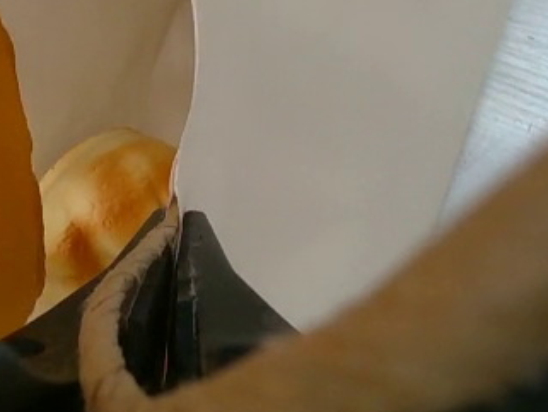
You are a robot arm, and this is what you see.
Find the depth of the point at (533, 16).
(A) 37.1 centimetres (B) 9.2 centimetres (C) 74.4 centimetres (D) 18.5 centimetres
A

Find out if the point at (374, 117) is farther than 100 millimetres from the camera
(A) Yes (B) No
A

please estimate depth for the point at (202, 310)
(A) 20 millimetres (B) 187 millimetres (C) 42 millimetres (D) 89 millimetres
D

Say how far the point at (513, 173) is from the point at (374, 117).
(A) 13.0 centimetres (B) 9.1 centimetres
B

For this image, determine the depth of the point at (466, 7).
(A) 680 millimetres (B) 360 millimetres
B

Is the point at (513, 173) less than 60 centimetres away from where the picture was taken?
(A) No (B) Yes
B

